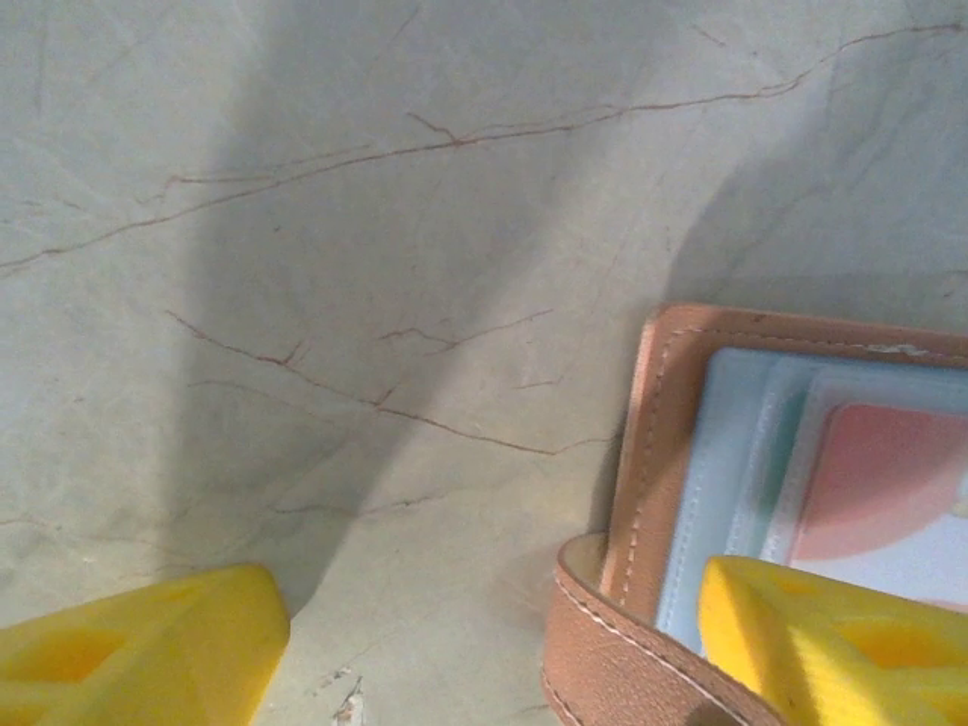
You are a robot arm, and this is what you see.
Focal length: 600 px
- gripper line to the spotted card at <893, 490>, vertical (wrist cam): up 15mm
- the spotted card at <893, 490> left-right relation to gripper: right
